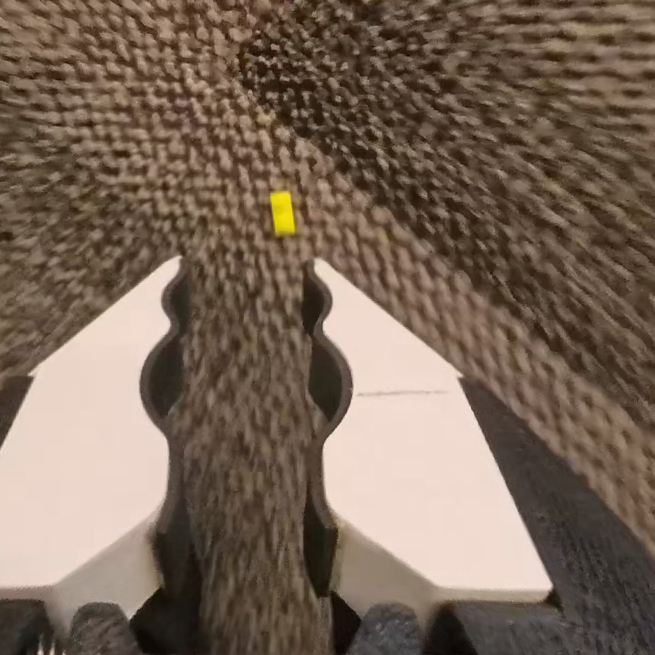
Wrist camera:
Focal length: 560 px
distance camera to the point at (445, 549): 7 cm
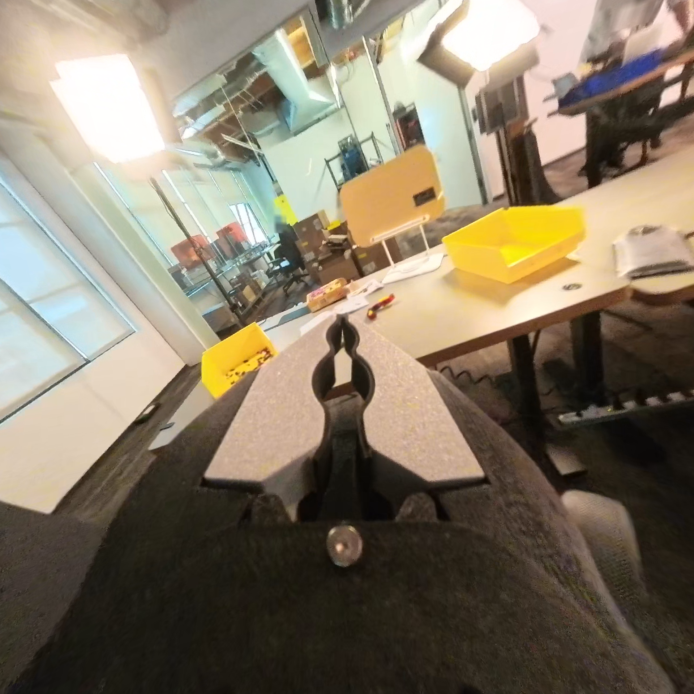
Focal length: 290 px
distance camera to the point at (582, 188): 307 cm
